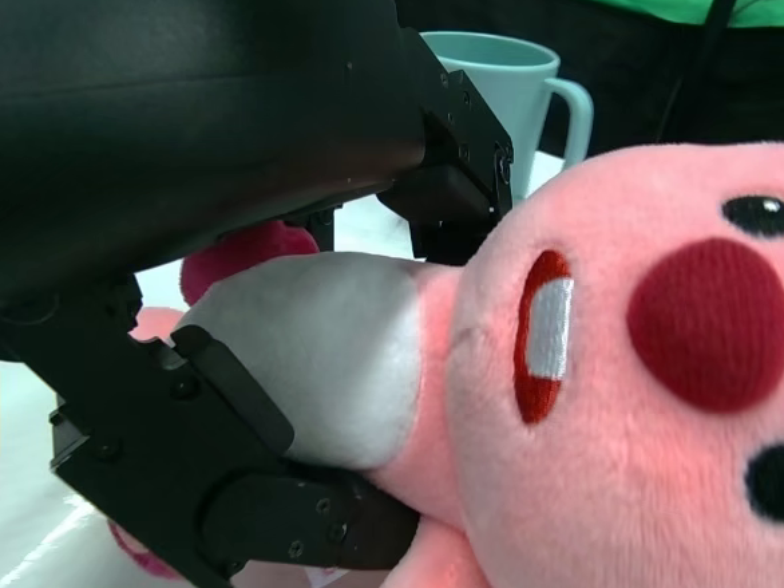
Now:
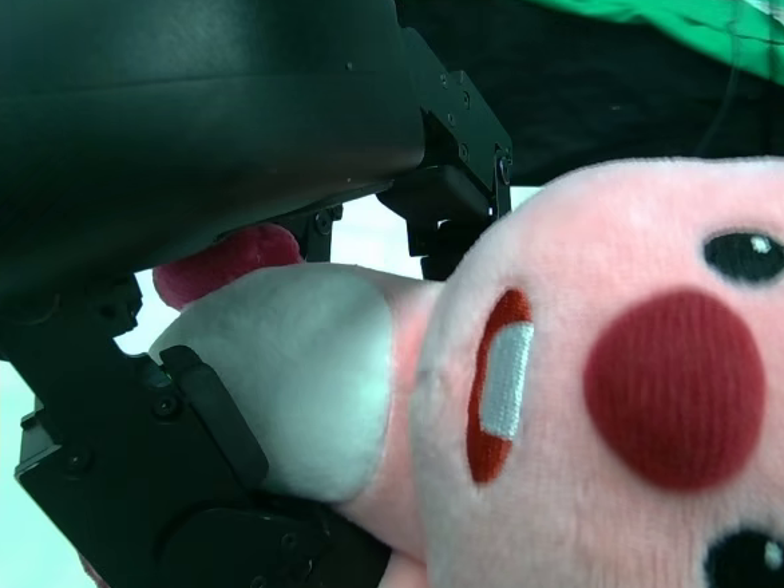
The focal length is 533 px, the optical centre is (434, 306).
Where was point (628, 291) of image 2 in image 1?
moved
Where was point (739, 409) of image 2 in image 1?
moved
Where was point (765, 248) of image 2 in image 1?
moved
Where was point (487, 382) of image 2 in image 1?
moved
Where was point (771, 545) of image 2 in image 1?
moved
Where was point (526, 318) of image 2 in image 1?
moved
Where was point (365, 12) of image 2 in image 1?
on the gripper
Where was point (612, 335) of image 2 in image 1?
moved
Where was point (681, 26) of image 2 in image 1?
out of view
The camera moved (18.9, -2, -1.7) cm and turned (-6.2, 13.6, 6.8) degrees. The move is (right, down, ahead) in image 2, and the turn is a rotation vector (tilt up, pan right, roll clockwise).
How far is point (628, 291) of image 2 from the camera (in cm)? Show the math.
Match in image 1: it moved, so can't triangulate
Depth by eye ≈ 6.7 cm
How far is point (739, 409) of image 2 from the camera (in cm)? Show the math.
Match in image 1: it moved, so can't triangulate
Depth by eye ≈ 5.8 cm
